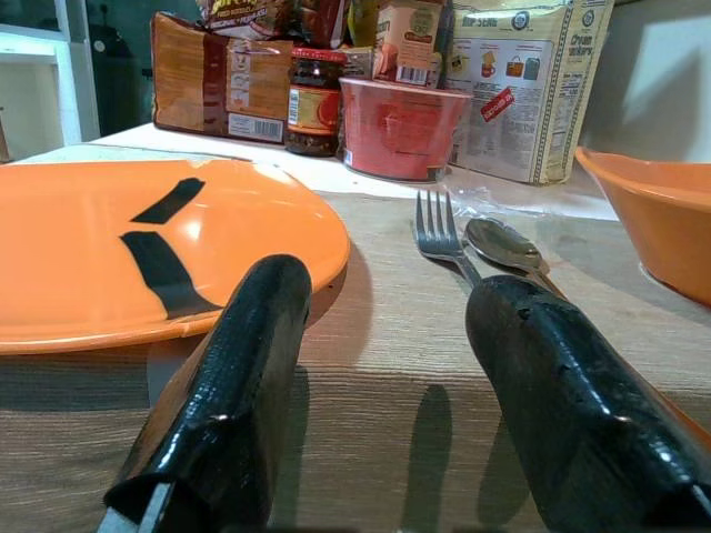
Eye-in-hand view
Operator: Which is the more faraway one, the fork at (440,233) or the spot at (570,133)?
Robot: The spot at (570,133), by depth.
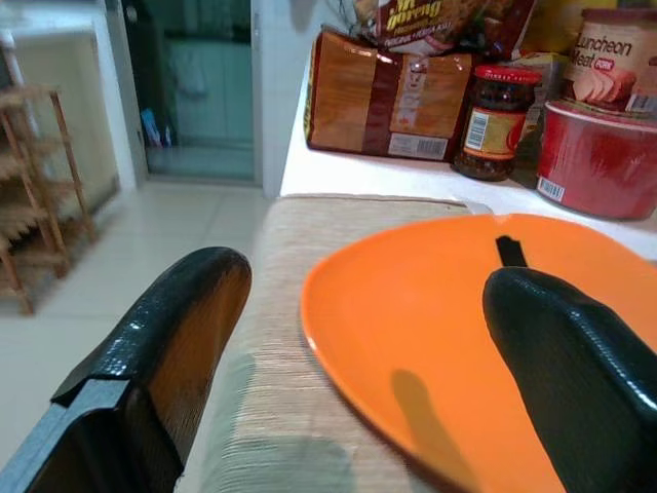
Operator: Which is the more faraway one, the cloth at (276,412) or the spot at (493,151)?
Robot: The spot at (493,151), by depth.
